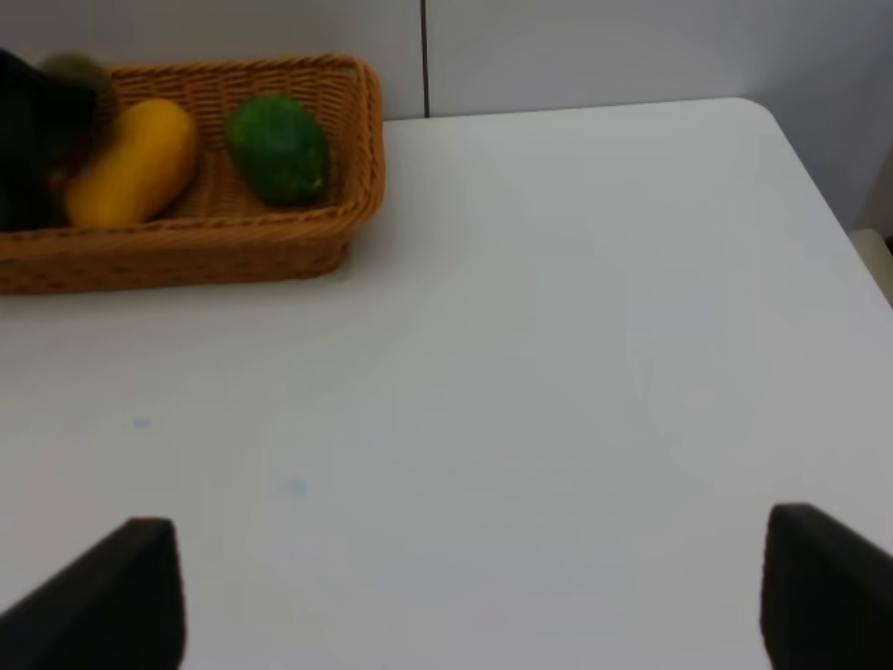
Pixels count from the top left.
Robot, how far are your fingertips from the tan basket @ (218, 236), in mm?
Distance is 404 mm.
